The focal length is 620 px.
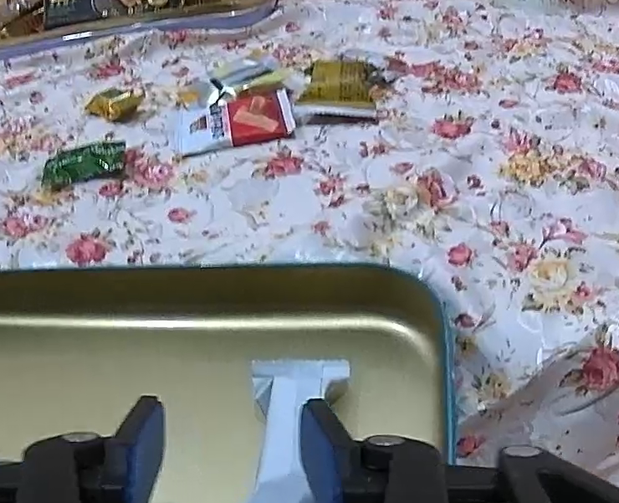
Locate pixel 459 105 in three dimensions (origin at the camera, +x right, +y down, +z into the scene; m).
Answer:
(0.105, -0.100, 0.415)

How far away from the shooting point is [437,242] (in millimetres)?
317

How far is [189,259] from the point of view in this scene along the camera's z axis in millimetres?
313

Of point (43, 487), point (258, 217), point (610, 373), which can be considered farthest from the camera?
point (258, 217)

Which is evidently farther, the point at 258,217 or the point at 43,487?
the point at 258,217

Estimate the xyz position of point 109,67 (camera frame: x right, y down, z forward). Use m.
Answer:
(-0.172, -0.162, 0.511)

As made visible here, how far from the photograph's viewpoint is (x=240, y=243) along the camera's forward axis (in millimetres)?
317

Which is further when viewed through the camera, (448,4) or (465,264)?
(448,4)

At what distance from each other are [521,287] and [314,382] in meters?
0.113

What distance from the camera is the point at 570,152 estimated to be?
36.4cm

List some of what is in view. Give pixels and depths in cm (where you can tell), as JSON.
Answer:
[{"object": "gold tin", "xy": [53, 334], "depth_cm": 30.8}, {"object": "white wrapper", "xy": [289, 448]}]

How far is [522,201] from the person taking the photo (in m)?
0.333

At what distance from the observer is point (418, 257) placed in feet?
1.007

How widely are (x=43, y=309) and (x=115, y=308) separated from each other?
1.79 inches

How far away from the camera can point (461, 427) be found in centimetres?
26.9

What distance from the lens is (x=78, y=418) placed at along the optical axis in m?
0.266

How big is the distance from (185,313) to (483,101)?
255 mm

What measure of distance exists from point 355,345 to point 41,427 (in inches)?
5.91
